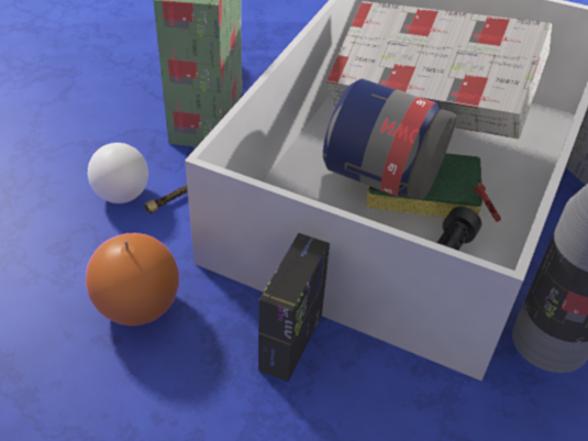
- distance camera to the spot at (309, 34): 71.1 centimeters
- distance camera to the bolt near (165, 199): 69.8 centimeters
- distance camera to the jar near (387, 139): 62.8 centimeters
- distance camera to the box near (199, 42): 67.9 centimeters
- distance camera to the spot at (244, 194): 56.4 centimeters
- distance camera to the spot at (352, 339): 60.4 centimeters
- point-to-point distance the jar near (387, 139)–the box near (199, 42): 19.7 centimeters
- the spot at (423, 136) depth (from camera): 62.7 centimeters
